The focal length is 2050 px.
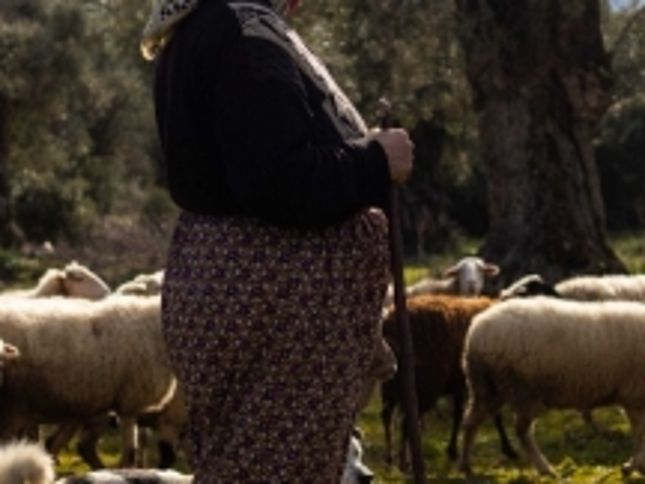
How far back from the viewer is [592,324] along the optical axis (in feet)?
50.9

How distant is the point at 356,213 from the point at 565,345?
31.4 feet

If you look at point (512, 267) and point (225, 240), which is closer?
point (225, 240)

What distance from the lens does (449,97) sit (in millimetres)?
30350

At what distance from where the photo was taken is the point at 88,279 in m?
18.4

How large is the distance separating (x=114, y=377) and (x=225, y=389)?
798 cm

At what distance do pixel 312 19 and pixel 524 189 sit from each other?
3.72 meters

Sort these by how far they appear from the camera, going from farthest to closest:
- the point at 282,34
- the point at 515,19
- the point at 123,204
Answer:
the point at 123,204 > the point at 515,19 > the point at 282,34

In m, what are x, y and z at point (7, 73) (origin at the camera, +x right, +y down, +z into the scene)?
(-5.82, -3.11, 37.73)

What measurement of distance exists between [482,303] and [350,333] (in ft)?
35.5

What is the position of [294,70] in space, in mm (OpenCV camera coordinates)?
(-82, -499, 5958)

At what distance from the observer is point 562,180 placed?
28.1m

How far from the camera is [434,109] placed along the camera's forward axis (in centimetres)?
3105

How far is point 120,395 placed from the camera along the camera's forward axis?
556 inches

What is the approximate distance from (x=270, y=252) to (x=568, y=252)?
72.5 feet

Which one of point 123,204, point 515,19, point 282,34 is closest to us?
point 282,34

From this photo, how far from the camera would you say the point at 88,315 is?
14.3 metres

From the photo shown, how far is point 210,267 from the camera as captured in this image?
6.11 meters

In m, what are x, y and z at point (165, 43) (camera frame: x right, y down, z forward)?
(-0.49, -0.62, 6.39)

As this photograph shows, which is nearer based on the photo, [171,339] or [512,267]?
[171,339]

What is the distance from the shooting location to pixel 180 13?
6248 mm

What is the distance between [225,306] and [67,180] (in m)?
37.6

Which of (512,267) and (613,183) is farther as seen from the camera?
(613,183)
